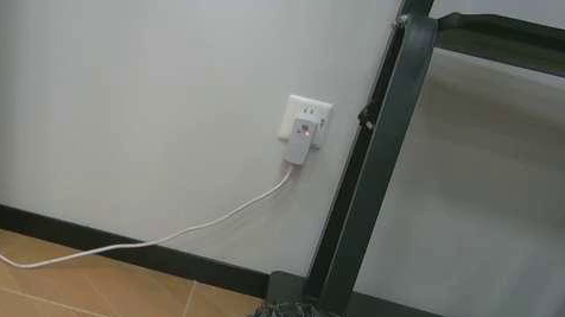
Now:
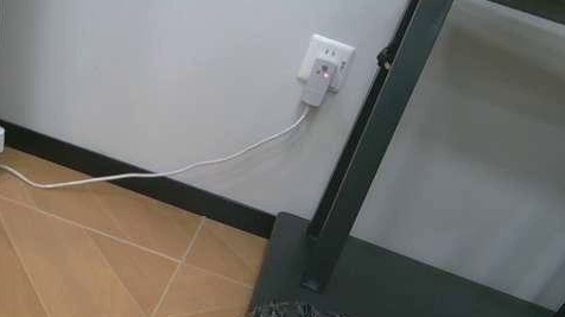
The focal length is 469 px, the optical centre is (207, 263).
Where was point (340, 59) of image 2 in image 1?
[319, 117]
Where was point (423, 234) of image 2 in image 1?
[421, 282]
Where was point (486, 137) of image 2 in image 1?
[473, 181]
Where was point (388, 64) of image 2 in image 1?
[371, 123]
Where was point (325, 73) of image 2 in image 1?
[306, 131]
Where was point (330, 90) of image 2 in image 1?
[313, 147]
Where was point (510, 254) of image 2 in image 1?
[513, 295]
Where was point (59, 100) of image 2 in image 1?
[39, 175]
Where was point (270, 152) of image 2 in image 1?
[257, 212]
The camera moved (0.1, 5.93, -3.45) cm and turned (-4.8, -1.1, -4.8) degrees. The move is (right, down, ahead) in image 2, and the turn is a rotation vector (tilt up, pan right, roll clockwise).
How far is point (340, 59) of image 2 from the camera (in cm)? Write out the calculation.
Match in image 1: (319, 117)
Lens distortion: small
With the camera's turn undone = (319, 117) rotated by (4.8, 1.1, 4.8) degrees = (346, 83)
Disparity in y = 83 − 59 = 24 px
Pixels from centre = 83 − 263 = -180 px
Depth = (focal length × move down − pixels from centre × move ahead) / disparity = (469 × 5.93 − (-180) × (-3.45)) / 24 = (2781.17 − 621) / 24 = 2160.17 / 24 = 90.0 cm
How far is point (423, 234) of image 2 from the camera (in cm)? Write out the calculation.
Match in image 1: (421, 282)
Lens distortion: small
With the camera's turn undone = (421, 282) rotated by (4.8, 1.1, 4.8) degrees = (431, 261)
Disparity in y = 261 − 234 = 27 px
Pixels from centre = 261 − 263 = -2 px
Depth = (focal length × move down − pixels from centre × move ahead) / disparity = (469 × 5.93 − (-2) × (-3.45)) / 27 = (2781.17 − 6.9) / 27 = 2774.27 / 27 = 102.8 cm
